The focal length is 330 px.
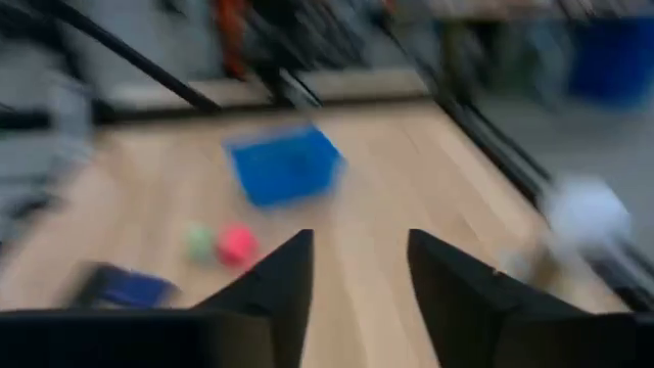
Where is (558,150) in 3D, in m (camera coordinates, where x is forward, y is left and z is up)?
(1.987, -1.387, 0.212)

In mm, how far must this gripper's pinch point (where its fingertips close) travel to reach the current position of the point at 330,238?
330

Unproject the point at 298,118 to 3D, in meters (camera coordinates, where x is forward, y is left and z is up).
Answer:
(0.689, 0.062, 0.141)

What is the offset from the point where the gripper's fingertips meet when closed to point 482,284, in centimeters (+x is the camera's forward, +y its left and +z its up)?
(-4.2, -2.1, -0.2)

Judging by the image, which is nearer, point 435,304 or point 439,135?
point 435,304

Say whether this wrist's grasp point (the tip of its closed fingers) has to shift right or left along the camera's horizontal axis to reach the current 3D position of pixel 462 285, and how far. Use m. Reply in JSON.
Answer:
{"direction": "right", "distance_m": 0.018}

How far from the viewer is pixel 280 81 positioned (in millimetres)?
694

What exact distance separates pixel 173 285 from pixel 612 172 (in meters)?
2.279

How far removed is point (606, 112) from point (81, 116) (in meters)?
3.038

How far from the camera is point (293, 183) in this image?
479mm

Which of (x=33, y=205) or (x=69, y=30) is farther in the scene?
(x=69, y=30)

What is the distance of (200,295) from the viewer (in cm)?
36.9

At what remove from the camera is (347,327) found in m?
0.341

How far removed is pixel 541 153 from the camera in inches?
77.61

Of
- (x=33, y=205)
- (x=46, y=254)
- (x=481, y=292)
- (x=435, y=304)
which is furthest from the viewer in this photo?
(x=33, y=205)

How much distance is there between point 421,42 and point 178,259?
252.0 cm

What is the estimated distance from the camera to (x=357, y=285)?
1.246 feet

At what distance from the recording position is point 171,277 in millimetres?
387

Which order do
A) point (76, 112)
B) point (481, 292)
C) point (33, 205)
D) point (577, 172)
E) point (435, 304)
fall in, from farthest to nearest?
point (577, 172) → point (76, 112) → point (33, 205) → point (435, 304) → point (481, 292)

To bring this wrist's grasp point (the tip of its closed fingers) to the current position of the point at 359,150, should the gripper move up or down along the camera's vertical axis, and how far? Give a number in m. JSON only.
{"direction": "up", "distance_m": 0.081}

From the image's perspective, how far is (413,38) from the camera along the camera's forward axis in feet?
7.921

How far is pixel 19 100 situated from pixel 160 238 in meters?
0.580

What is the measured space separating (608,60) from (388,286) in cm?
291.9

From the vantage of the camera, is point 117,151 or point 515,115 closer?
point 117,151

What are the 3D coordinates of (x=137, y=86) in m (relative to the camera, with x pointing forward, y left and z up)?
(0.759, 0.442, 0.229)

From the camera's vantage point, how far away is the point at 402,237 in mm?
436

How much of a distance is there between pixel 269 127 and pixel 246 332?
2.091 ft
